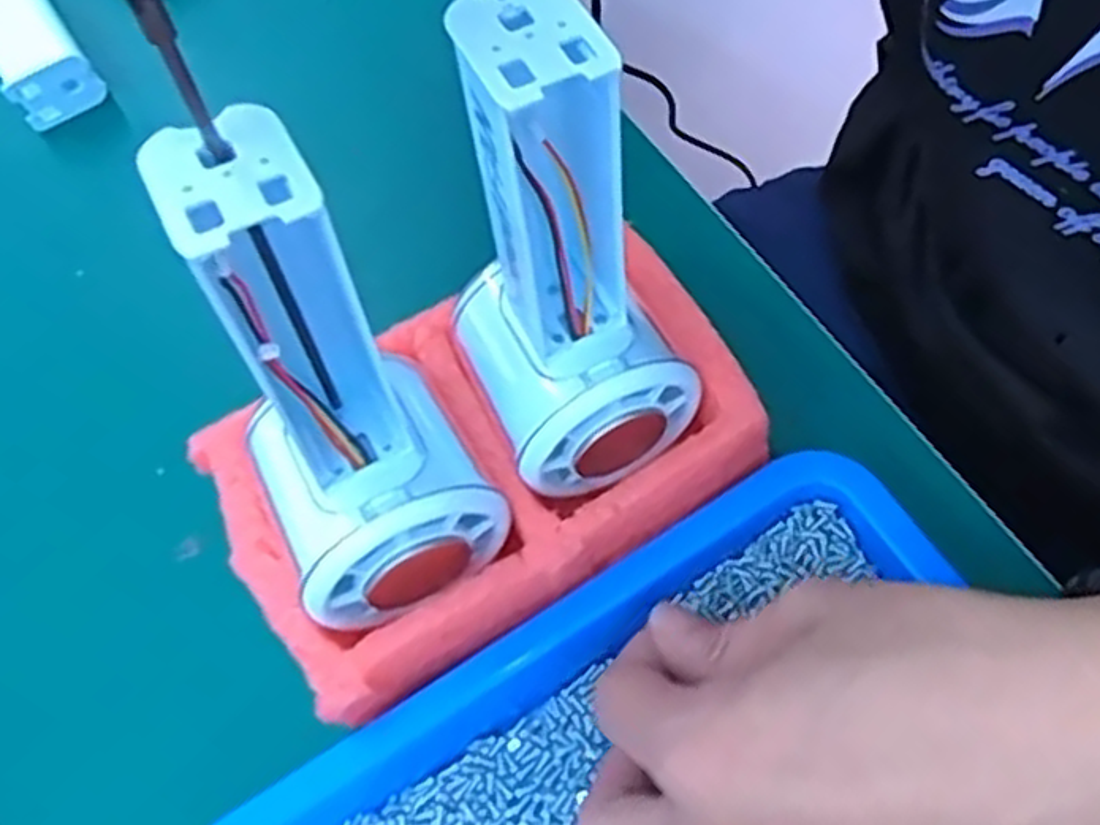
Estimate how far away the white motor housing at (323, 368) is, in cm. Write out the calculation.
Edge pixels: (157, 131), (420, 599)
Physical size ≈ 12.2 cm
Size in the image = sqrt((420 - 157)^2 + (599 - 131)^2) = 537 px
Focal length ≈ 990 px
Distance = focal length * physical size / size in the image = 990 * 12.2 / 537 = 22.5 cm
